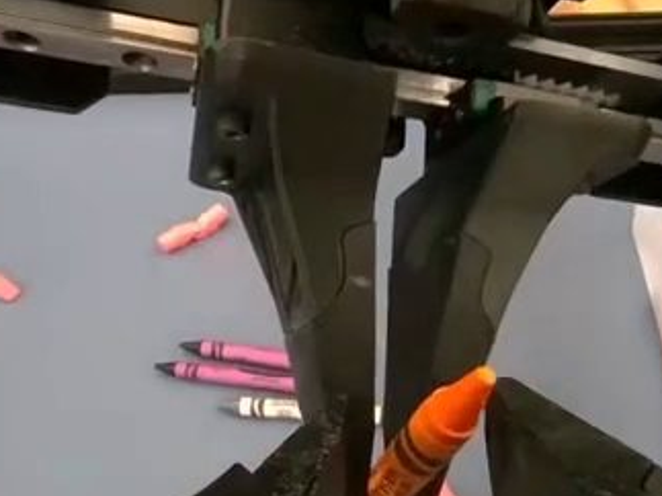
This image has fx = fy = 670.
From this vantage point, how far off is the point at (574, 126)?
About 11.7 cm.

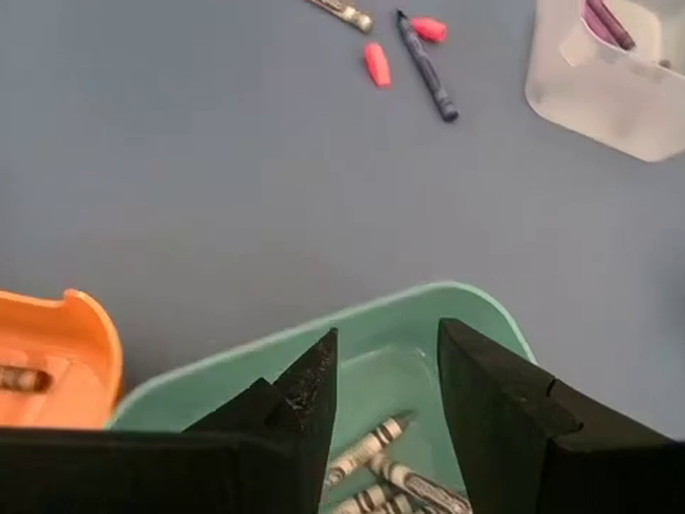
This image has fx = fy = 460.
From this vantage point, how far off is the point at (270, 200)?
About 24.3 cm.

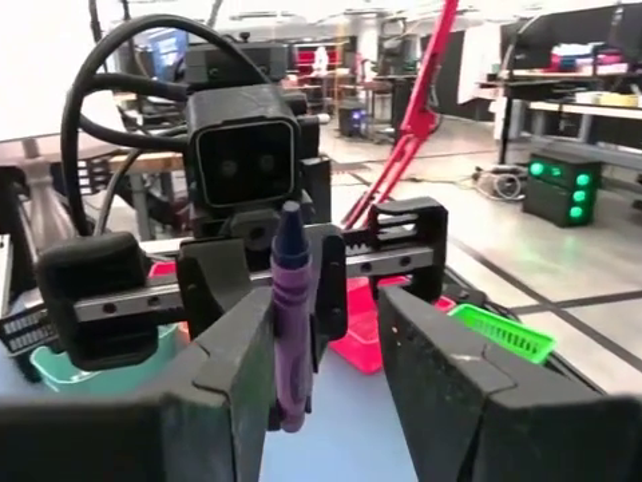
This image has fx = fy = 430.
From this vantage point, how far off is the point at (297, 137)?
About 19.2 cm.

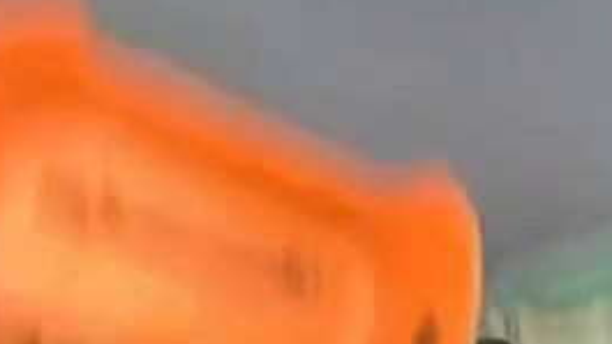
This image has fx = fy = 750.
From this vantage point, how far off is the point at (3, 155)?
About 23.5 cm.

